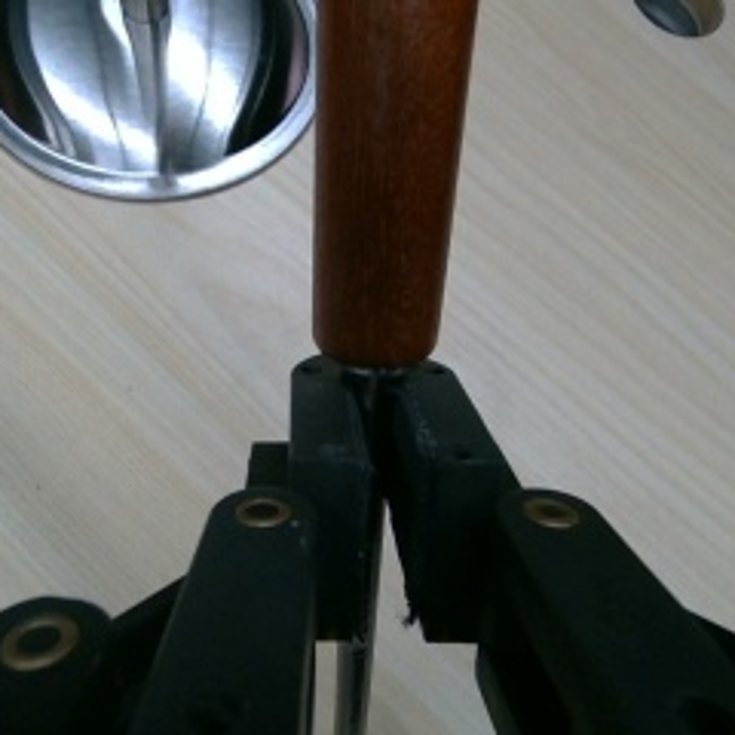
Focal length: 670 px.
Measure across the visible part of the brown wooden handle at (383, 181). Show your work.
Actual size ≈ 1.7 cm
Edges: (317, 180), (455, 184)
Size in pixels = √((455 − 317)² + (184 − 180)²) = 138 px
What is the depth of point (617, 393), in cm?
25.3
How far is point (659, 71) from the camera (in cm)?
30.6
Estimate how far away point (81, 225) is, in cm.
24.3
